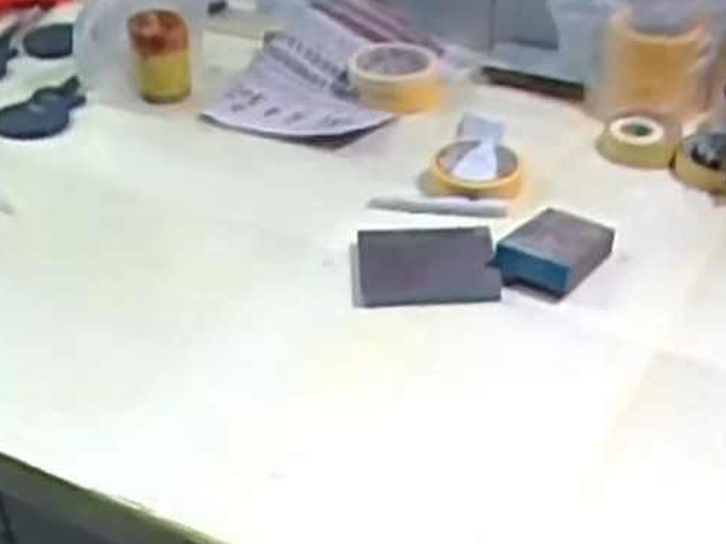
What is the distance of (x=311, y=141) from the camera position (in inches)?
42.61

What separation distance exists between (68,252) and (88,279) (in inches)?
1.28

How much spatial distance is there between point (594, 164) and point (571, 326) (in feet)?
0.69

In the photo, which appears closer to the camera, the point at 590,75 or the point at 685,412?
the point at 685,412

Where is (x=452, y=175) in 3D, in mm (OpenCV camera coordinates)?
(80, -86, 1044)

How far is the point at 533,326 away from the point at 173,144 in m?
0.41

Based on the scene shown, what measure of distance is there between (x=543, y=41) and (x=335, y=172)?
226mm

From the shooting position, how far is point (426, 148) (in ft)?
3.51

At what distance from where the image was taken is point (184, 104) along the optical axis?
3.879ft

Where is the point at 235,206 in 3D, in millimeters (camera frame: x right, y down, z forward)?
(-109, -57, 1022)

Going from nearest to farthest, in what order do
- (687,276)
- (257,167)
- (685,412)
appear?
(685,412) < (687,276) < (257,167)

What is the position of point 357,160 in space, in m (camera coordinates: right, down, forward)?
(-0.005, -0.100, 1.060)

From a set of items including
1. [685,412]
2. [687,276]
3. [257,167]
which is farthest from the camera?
[257,167]

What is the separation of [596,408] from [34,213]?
21.30 inches

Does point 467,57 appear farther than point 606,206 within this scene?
Yes

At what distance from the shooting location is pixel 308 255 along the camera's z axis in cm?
100.3

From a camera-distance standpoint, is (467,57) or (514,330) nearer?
(514,330)

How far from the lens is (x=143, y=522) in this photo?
2.666 feet

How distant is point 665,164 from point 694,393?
270mm

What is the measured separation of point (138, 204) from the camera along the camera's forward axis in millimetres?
1066

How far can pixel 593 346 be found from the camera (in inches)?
34.78

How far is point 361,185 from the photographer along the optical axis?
1023 millimetres

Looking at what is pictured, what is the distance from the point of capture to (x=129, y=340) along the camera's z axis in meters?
1.07
